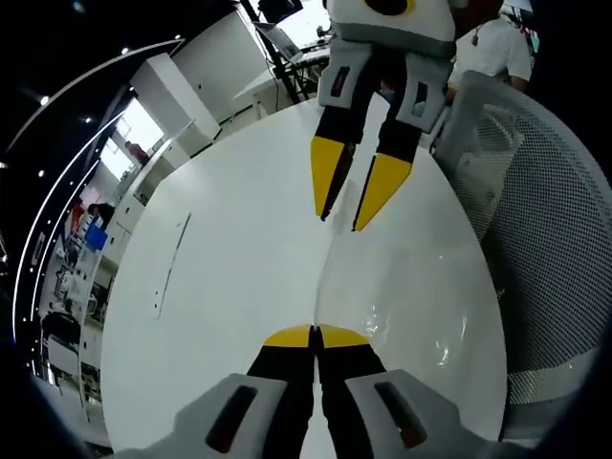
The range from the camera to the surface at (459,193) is 24.7 centimetres.
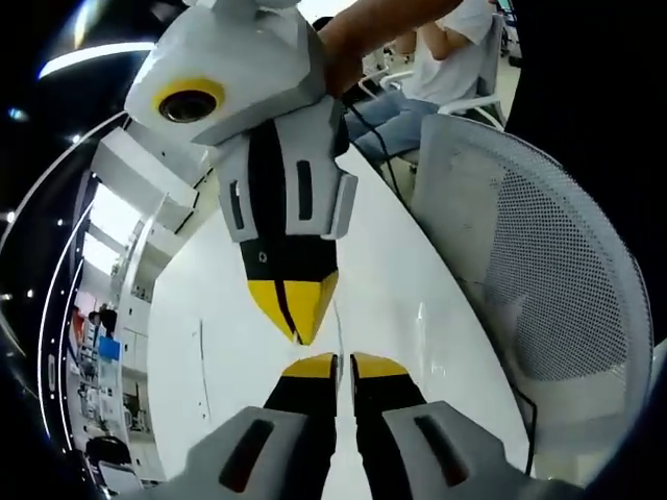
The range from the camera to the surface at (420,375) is 23.5 centimetres.
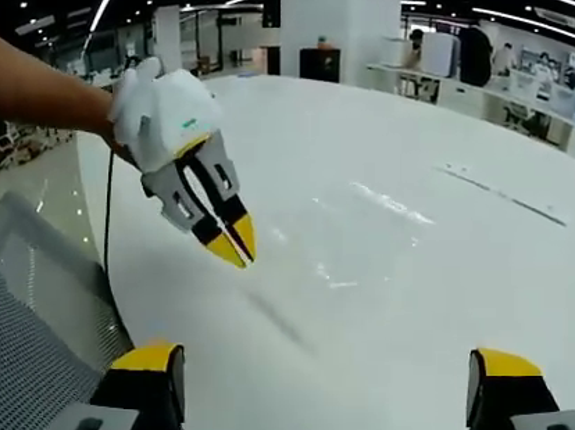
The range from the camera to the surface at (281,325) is 26.4 centimetres.
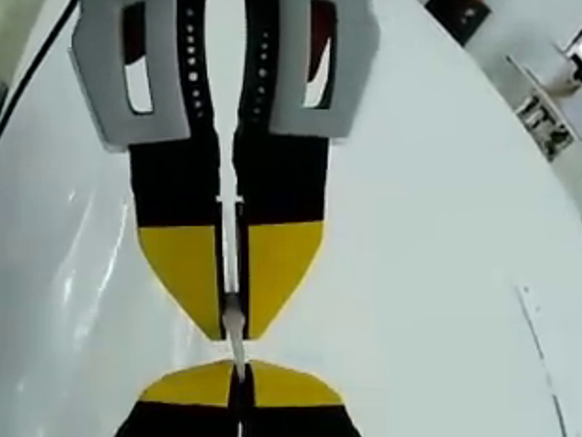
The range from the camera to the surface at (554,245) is 65.6 centimetres.
